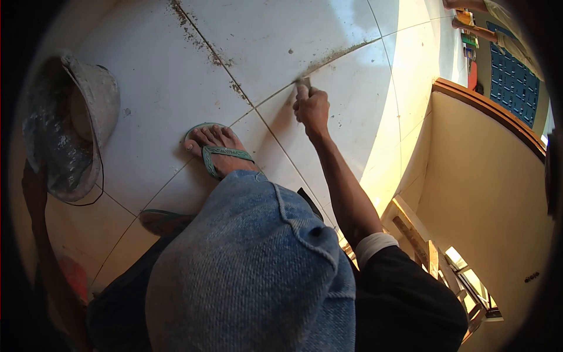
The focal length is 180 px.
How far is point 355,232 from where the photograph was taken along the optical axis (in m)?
0.335

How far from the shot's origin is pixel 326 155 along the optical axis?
0.361 metres

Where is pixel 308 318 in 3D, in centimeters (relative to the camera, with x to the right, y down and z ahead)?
(0.9, 5.5, 5.2)

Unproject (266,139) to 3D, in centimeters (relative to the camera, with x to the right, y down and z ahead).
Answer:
(-5.0, -9.4, 47.5)

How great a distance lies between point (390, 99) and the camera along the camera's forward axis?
57.0cm

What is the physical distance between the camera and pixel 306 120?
14.46 inches

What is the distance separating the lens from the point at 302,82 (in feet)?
1.331

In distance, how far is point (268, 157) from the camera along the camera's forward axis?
0.511m

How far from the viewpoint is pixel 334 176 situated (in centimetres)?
35.6

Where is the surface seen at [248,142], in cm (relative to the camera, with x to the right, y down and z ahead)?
(-9.5, -8.3, 46.2)

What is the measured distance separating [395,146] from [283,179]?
581 mm

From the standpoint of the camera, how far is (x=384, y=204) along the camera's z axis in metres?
1.006

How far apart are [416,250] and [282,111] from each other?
1.361 meters

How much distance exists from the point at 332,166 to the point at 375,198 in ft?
2.343

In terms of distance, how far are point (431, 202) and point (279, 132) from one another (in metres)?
1.906

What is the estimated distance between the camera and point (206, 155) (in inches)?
14.94

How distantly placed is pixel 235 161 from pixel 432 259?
1112 mm
